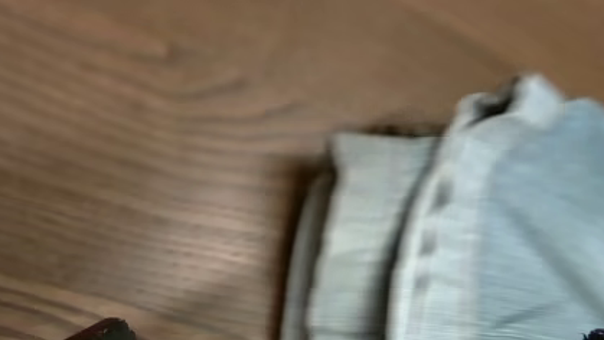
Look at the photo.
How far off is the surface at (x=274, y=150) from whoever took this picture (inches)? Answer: Estimated at 9.7 inches.
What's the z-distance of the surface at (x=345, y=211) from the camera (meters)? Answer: Around 0.196 meters.
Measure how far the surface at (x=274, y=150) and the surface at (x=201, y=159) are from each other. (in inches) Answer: Straight line: 1.5 inches.
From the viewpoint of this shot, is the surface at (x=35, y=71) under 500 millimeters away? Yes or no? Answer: yes
